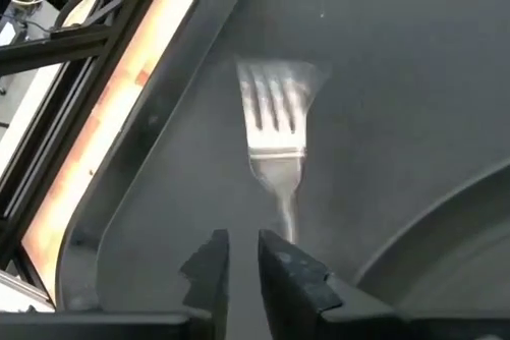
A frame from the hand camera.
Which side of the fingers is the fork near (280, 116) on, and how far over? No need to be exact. 2 cm right.
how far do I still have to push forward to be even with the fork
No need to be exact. 8 cm.
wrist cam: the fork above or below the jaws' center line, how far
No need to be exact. 3 cm up.
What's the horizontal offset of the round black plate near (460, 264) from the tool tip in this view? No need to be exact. 8 cm right.
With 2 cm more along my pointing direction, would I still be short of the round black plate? No.
